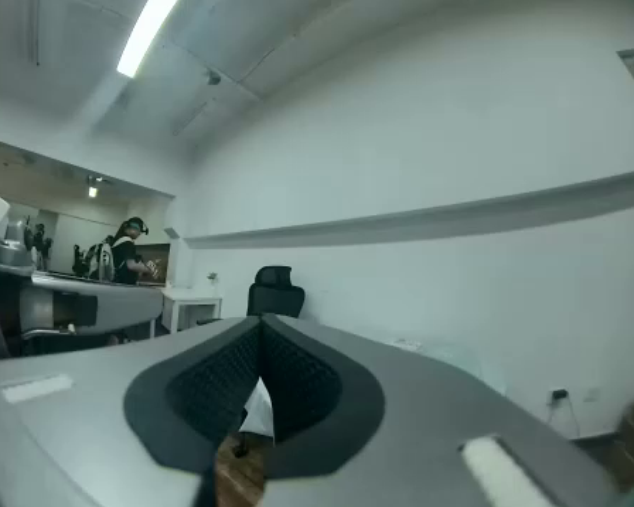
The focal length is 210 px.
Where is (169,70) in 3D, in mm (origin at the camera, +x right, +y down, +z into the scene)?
(-1533, -1994, 1431)

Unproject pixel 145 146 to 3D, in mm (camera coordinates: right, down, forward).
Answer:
(-2438, -1499, 2180)

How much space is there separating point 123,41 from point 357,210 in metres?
2.84

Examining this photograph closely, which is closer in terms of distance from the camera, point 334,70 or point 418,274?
point 418,274

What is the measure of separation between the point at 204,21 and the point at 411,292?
8.732 ft

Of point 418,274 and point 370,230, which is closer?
point 418,274

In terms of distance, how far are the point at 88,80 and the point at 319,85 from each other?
9.812ft

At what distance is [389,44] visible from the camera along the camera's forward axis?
1254 mm

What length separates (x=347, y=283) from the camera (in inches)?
61.72

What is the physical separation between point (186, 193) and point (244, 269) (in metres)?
1.77

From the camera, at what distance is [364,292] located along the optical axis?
1.50 meters

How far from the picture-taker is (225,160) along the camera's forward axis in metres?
2.31

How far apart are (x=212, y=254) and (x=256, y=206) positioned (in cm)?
107.2

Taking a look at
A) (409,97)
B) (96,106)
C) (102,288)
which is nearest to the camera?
(102,288)

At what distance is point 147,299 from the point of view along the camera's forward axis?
12.3cm

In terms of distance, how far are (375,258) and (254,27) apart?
216.8 centimetres

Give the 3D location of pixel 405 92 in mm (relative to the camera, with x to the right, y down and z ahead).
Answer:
(668, -1054, 1224)

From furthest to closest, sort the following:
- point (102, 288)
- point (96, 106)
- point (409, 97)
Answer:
point (96, 106) > point (409, 97) > point (102, 288)

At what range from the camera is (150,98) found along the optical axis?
1.77 metres

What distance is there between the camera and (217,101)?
6.373 ft

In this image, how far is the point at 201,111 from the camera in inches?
81.03

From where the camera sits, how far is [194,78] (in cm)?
164.3
